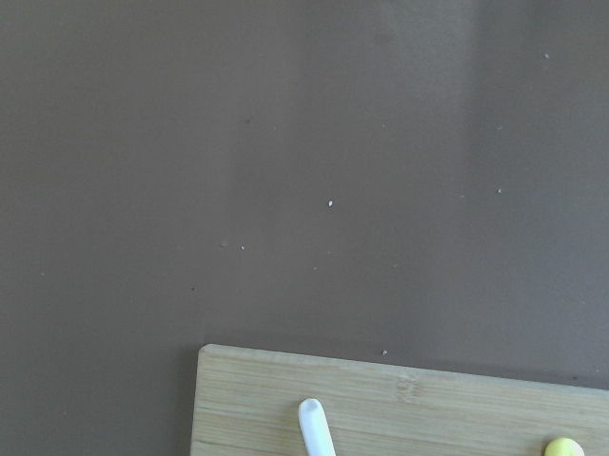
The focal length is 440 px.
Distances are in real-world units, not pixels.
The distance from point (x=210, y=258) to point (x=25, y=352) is 17.3 cm.
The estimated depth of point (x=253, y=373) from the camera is 30.1 cm.
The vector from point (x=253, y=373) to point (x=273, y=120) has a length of 18.2 cm.
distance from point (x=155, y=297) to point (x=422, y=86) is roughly 25.0 cm
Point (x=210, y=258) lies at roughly 32.8 cm from the camera.
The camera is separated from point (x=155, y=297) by 33.4 cm.
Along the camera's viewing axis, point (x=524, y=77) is 29.7 cm out.
